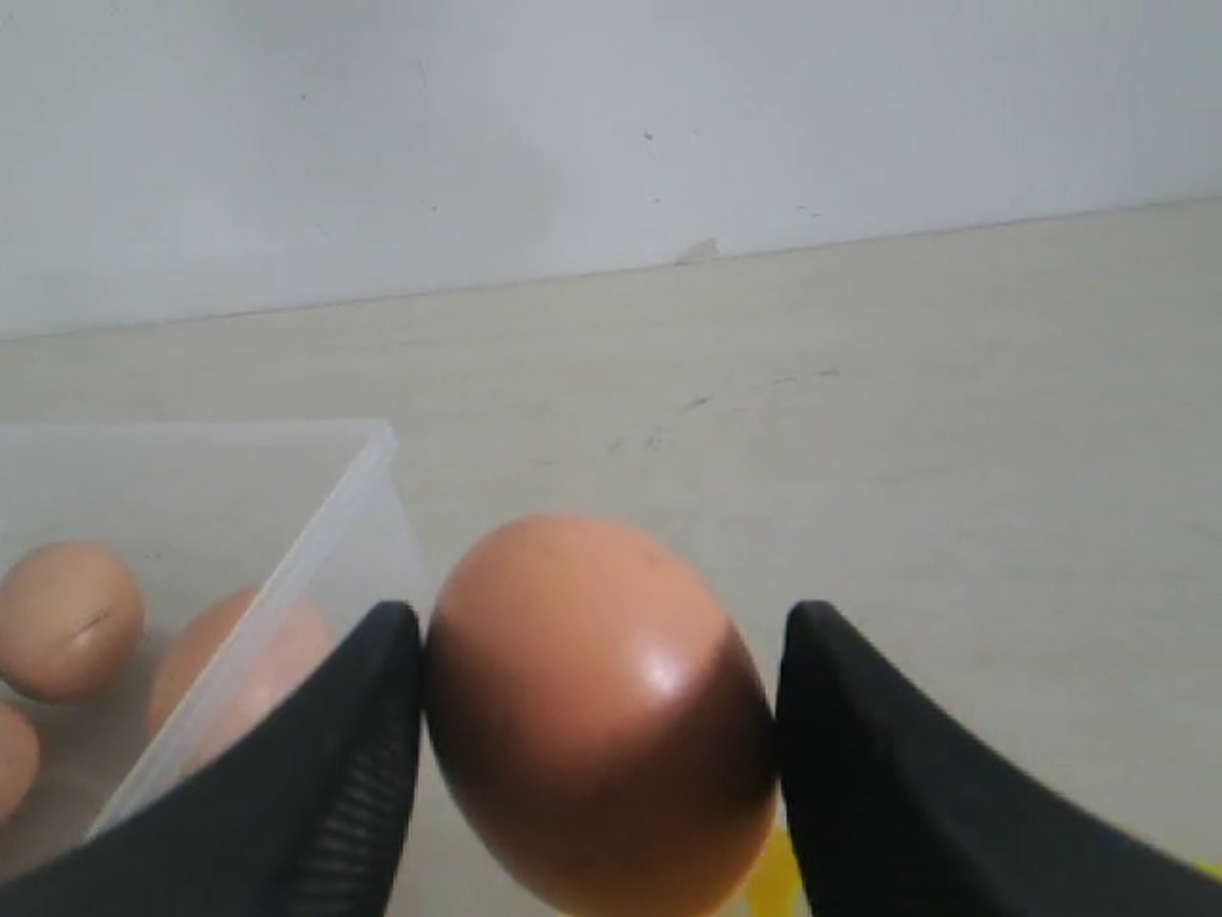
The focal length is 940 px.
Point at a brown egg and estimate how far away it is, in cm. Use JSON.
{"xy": [600, 721], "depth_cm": 10.5}
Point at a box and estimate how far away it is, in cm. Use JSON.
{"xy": [214, 507], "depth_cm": 33.4}
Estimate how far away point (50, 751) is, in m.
0.289
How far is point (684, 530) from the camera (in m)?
0.304
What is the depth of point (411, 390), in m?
0.423
